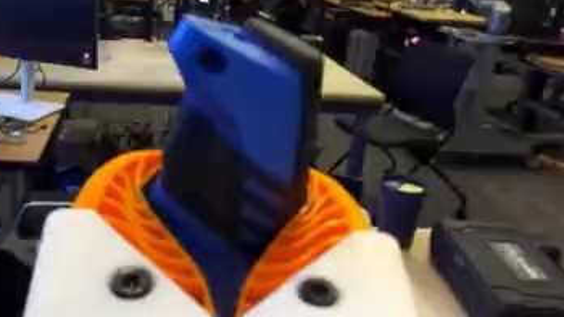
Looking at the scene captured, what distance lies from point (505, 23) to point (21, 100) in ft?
11.170

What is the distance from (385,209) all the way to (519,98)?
4.022m

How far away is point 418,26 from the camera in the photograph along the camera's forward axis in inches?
180.72

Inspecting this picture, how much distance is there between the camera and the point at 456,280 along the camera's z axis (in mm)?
857

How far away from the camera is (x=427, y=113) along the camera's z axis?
291.2cm

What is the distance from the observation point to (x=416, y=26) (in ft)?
15.204

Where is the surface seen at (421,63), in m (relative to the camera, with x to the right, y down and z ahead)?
(0.683, -0.475, 2.999)

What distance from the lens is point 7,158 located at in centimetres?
122.3

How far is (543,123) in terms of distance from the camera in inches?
179.29

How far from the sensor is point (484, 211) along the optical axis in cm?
323.7

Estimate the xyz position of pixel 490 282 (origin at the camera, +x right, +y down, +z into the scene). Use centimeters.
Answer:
(26.0, 15.5, 78.9)

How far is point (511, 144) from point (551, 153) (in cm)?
27.8

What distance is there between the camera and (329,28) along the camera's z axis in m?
5.423

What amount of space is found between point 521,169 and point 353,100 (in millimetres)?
2071

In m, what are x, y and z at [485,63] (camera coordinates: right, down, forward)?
(1.302, -0.620, 3.945)

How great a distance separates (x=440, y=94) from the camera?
2.858 meters
